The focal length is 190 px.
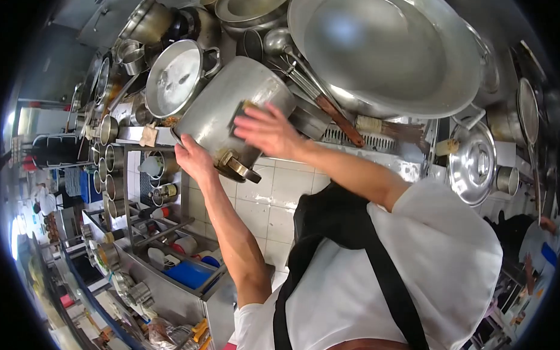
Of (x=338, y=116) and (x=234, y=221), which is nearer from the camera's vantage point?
(x=234, y=221)

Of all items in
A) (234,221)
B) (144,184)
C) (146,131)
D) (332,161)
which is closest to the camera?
(234,221)

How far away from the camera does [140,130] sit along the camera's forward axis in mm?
751

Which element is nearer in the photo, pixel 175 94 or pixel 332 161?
pixel 332 161

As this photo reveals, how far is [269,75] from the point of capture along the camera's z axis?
386 mm

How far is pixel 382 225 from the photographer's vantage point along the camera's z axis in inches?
8.76

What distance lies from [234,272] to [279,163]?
43.81 inches

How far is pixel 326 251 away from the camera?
305mm

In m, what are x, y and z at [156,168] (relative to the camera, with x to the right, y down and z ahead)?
(-0.950, -0.046, 1.208)

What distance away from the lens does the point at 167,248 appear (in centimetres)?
119.8

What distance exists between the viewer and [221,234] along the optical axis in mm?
350

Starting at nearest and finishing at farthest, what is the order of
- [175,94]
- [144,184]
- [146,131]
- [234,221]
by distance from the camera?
[234,221], [175,94], [146,131], [144,184]

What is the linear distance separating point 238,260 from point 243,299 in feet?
0.27

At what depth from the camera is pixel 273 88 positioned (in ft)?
1.30

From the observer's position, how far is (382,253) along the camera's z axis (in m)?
0.18

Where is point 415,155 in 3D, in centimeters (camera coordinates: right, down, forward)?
(44.7, -6.2, 49.5)

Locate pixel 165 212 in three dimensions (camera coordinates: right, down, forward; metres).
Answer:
(-1.020, 0.333, 1.420)

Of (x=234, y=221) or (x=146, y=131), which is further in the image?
(x=146, y=131)

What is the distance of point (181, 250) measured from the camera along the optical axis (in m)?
1.29

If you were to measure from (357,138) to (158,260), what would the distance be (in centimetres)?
147.1

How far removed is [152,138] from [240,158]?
61.5cm

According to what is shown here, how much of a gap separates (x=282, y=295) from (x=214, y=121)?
0.37m

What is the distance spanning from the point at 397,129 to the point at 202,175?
1.964ft
